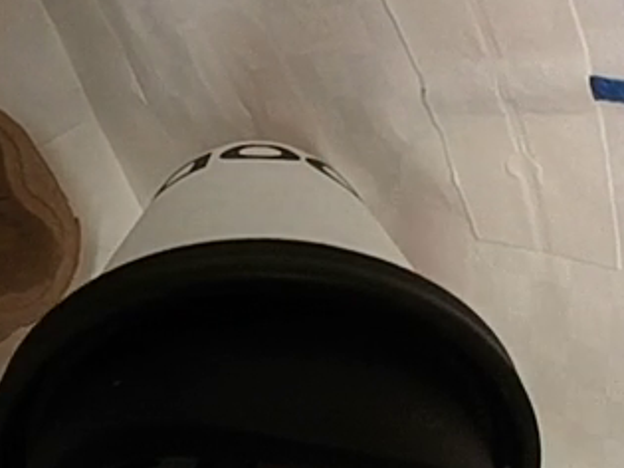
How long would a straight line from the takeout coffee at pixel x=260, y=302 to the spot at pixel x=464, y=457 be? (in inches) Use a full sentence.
The estimated distance from the spot at pixel x=464, y=457 to the takeout coffee at pixel x=260, y=302 is 1.3in.
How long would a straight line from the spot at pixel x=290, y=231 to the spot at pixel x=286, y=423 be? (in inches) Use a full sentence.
The estimated distance from the spot at pixel x=286, y=423 to the spot at pixel x=290, y=231 is 1.6in.
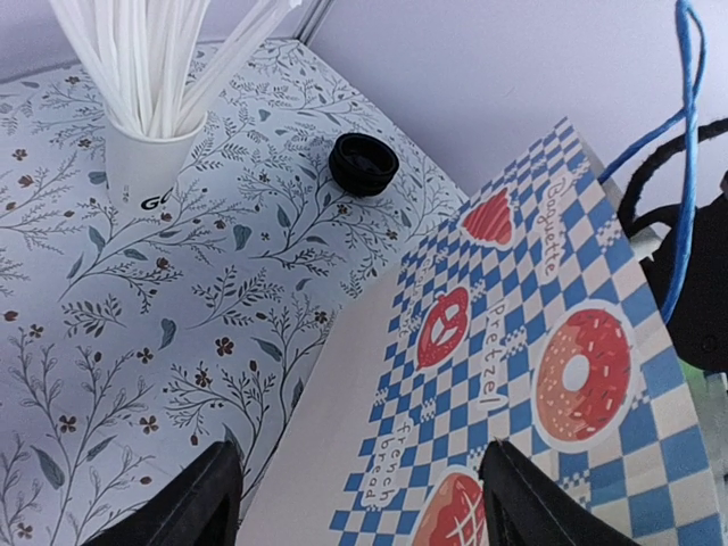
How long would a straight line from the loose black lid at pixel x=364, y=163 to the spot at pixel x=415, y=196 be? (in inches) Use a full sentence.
The estimated distance from the spot at pixel x=415, y=196 to the loose black lid at pixel x=364, y=163 is 4.7in.
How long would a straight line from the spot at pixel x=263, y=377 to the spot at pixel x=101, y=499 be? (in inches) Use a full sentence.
The estimated distance from the spot at pixel x=101, y=499 to the spot at pixel x=263, y=377 is 6.6in.
